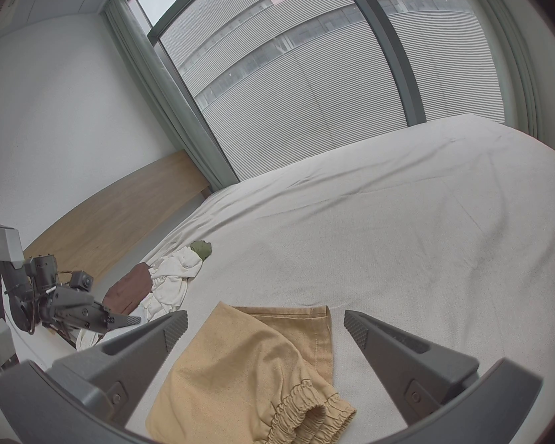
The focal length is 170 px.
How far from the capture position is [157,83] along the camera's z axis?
909 mm

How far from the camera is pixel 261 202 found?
26.77 inches

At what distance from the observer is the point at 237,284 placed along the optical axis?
351 millimetres

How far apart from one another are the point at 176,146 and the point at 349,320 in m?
1.62

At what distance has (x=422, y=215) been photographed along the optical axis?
0.27m

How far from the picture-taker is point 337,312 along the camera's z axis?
0.21 m

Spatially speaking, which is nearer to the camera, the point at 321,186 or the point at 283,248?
the point at 283,248

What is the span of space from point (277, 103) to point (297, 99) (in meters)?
0.14

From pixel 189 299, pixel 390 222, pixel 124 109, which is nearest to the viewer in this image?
pixel 390 222

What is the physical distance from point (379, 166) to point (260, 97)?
963 millimetres

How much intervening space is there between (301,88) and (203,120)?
2.579ft

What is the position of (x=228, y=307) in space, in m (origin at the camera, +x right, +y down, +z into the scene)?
(-0.083, 0.146, 0.268)

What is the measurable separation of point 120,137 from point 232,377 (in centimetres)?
149.0

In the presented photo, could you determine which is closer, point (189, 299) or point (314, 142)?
point (189, 299)

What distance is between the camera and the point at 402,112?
0.85 m

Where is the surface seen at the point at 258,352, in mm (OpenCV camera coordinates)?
(-21, 154, 173)

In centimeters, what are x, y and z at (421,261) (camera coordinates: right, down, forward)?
(20.9, 5.5, 20.5)

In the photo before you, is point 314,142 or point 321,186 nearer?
point 321,186

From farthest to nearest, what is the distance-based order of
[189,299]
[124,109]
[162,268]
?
[124,109] > [162,268] > [189,299]

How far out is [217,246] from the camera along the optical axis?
544 mm

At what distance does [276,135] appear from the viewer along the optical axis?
3.799 feet

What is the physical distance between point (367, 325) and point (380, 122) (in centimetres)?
125.9

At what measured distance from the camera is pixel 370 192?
0.41m
